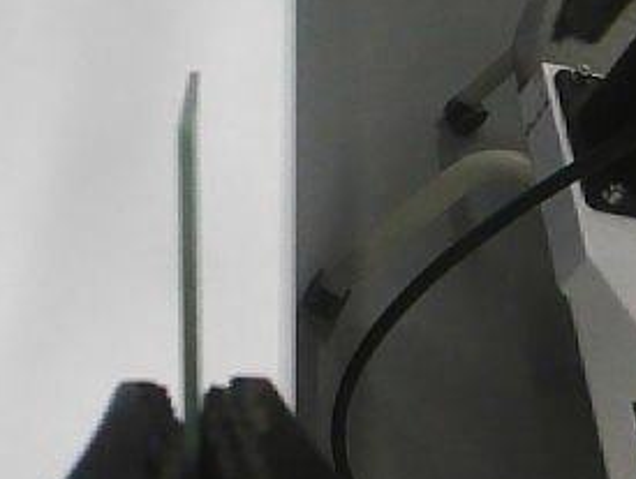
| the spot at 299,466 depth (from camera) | 10.5 cm |
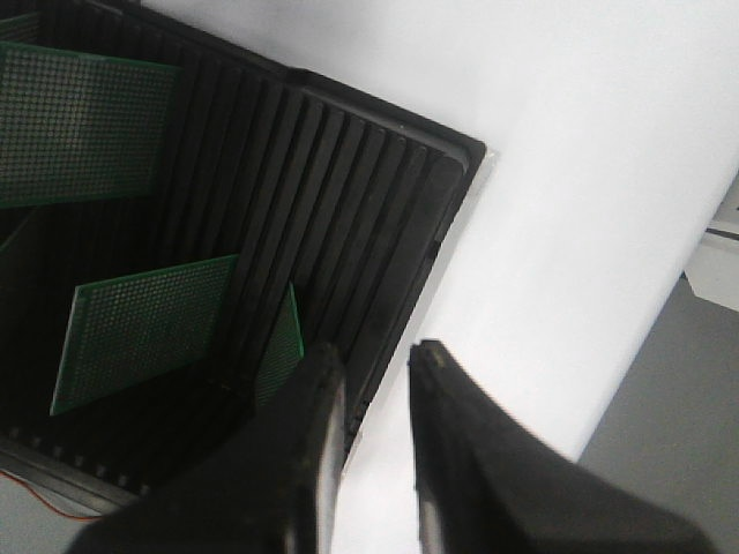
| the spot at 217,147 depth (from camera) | 25.1 cm |
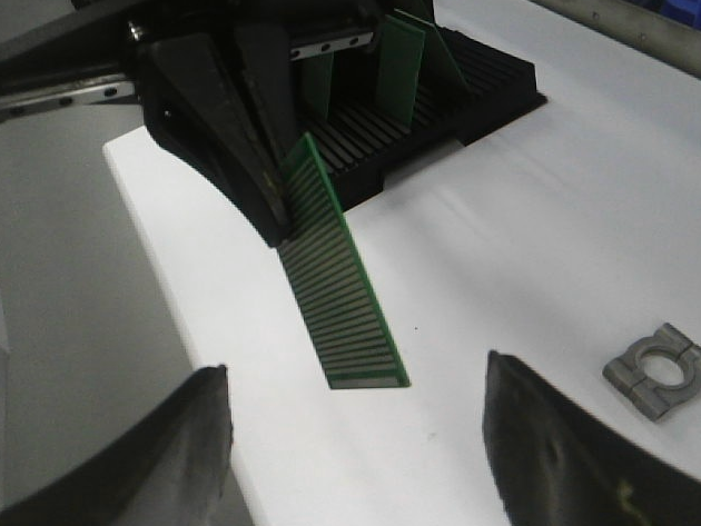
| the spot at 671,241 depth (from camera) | 38.6 cm |
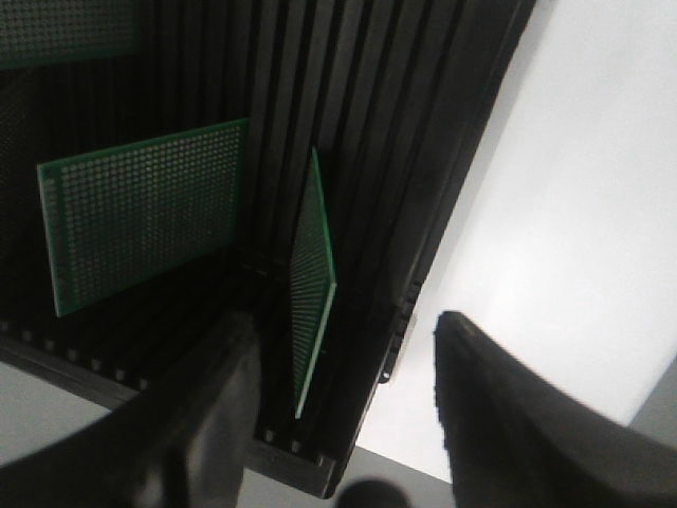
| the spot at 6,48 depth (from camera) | 16.3 cm |
